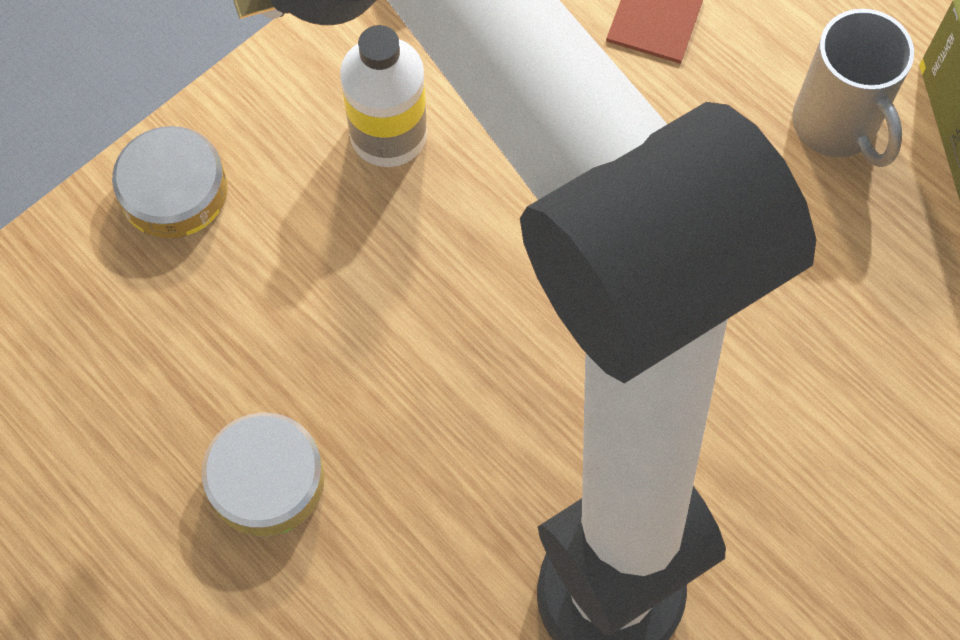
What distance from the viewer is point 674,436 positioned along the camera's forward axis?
68.2 centimetres

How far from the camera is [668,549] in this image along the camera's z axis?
837mm

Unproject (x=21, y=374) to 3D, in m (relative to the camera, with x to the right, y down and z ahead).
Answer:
(-0.346, 0.041, 1.113)

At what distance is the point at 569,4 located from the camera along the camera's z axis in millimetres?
1239

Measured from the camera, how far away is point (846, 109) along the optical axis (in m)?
1.119

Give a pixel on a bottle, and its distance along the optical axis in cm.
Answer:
[384, 98], 109.1 cm

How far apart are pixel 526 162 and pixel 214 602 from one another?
1.837 feet

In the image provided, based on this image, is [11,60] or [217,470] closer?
[217,470]

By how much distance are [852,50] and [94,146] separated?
1.219 m

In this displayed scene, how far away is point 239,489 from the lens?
3.424ft

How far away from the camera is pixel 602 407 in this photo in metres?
0.675

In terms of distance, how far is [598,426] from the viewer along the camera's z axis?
69.9cm

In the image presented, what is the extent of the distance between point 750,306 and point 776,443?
111 mm

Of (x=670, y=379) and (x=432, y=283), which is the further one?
(x=432, y=283)

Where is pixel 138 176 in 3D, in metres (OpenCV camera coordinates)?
(-0.263, -0.111, 1.137)

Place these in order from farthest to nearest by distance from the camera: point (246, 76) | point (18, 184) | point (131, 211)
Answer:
point (18, 184) → point (246, 76) → point (131, 211)

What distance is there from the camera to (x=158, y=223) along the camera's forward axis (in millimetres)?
1127

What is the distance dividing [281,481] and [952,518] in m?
0.486
